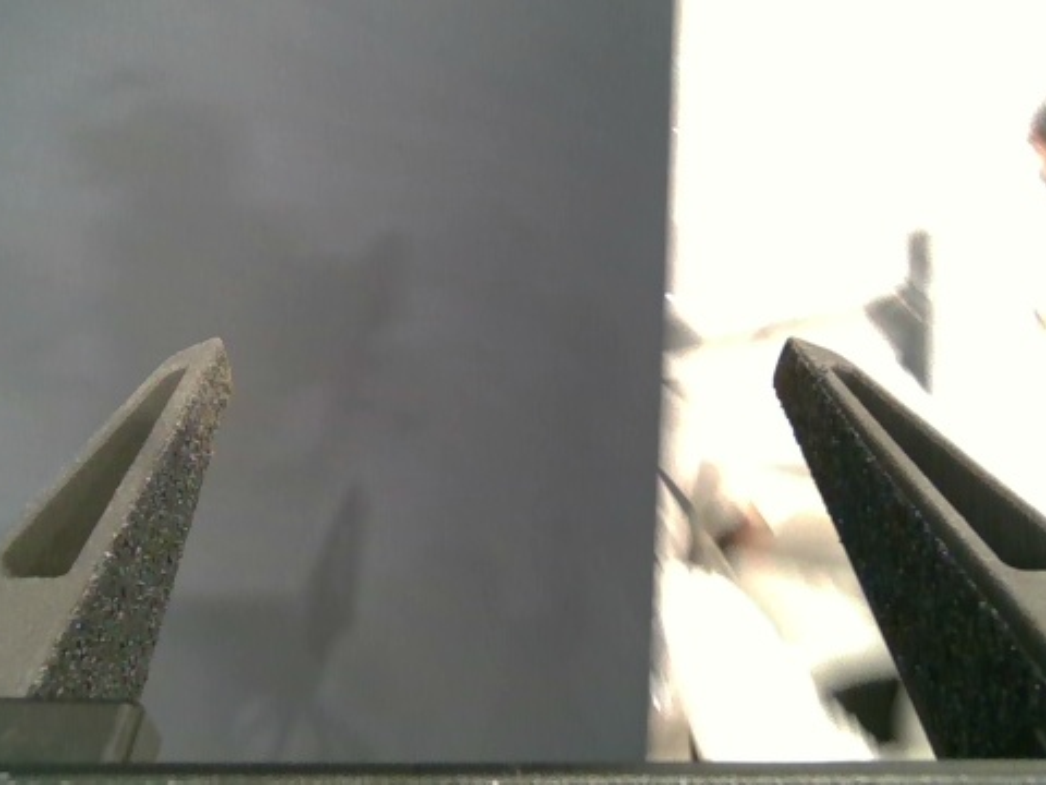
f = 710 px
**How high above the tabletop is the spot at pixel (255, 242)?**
roughly 0.000m

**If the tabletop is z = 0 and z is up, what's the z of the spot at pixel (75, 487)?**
roughly 0.206m

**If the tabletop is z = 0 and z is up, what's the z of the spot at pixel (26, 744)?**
roughly 0.233m

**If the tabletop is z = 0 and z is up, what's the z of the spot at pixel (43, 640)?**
roughly 0.225m

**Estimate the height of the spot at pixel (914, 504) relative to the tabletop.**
roughly 0.257m

